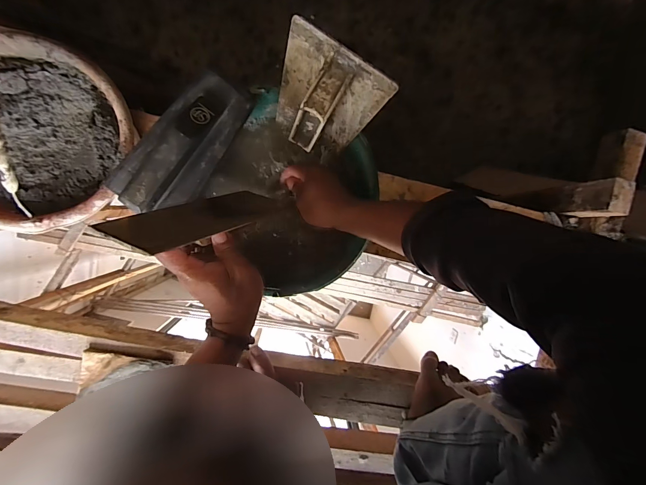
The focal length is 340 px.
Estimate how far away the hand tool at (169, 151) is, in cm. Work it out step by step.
Edges: (237, 89), (131, 211)
True span across the line of sight ≈ 18.6 cm
Span in pixels = √((237 - 131)² + (211 - 89)²) = 162 px
Depth = focal length × true span / span in pixels = 340 × 18.6 / 162 = 39.0 cm
